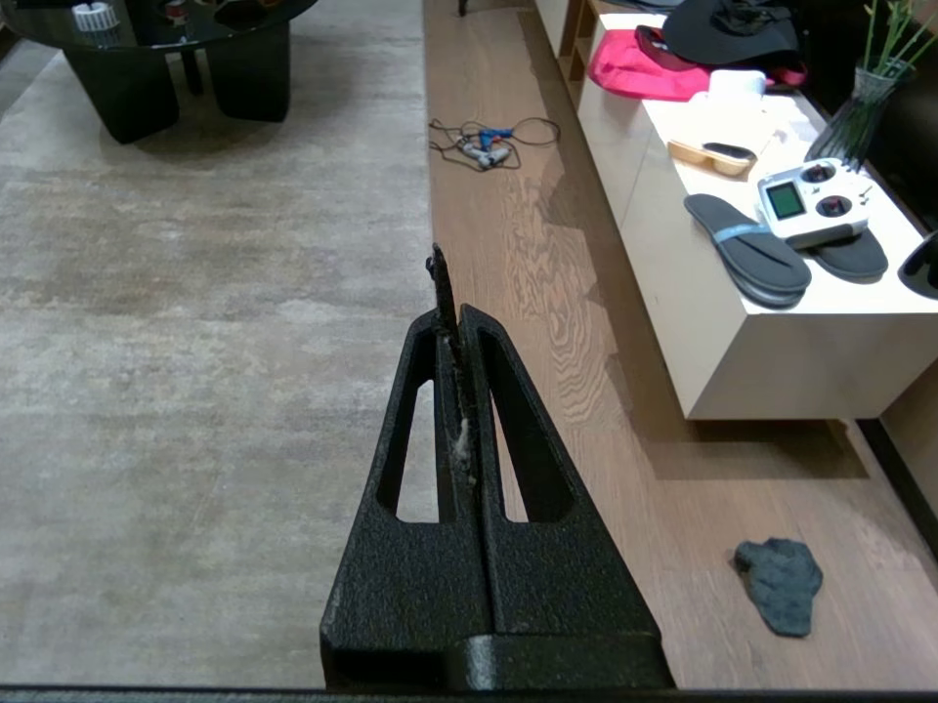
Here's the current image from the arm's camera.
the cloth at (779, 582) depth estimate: 42.3 inches
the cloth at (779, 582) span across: 5.3 inches
